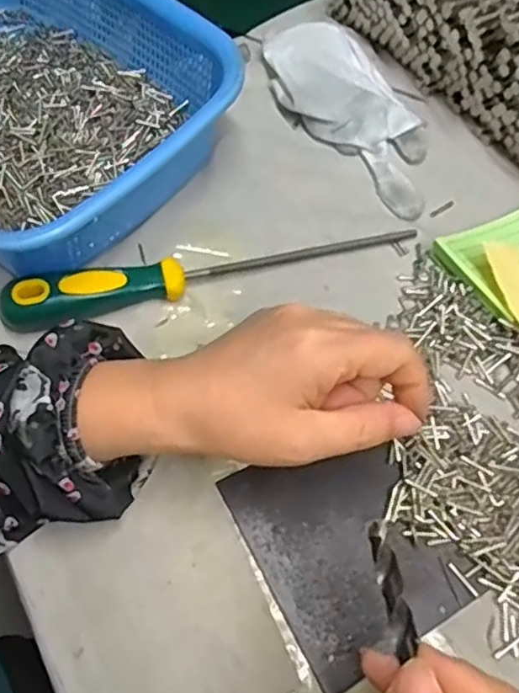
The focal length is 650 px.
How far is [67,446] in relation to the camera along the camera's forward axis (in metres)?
0.28

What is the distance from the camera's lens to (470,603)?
0.33 m

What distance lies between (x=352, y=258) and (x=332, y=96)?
122 mm

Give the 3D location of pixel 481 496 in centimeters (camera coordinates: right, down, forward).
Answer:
(10.6, 7.2, 34.1)

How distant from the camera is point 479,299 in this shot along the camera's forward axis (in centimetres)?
38.3

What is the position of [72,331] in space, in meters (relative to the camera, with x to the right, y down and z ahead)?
(-0.092, -0.008, 0.307)

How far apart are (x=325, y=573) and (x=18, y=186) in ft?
0.96

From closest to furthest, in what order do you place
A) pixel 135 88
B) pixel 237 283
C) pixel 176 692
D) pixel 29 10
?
pixel 176 692 → pixel 237 283 → pixel 135 88 → pixel 29 10

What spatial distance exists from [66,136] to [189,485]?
9.53 inches

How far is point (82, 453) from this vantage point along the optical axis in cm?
28.9

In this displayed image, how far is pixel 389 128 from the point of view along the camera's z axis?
1.441ft

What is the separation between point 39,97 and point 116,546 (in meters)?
0.30

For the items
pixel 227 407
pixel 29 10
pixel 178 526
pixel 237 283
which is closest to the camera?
pixel 227 407

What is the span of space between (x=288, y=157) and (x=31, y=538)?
28.7cm

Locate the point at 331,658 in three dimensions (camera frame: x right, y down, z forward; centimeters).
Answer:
(3.0, 14.0, 31.0)

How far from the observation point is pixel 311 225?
16.14 inches

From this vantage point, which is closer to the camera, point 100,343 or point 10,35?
point 100,343

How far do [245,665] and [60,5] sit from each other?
0.47 meters

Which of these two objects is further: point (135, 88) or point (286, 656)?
point (135, 88)

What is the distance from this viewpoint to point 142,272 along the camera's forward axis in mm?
377

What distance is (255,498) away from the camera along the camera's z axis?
13.27 inches

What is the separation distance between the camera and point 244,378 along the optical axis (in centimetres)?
27.0

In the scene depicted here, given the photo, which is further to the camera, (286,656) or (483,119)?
(483,119)
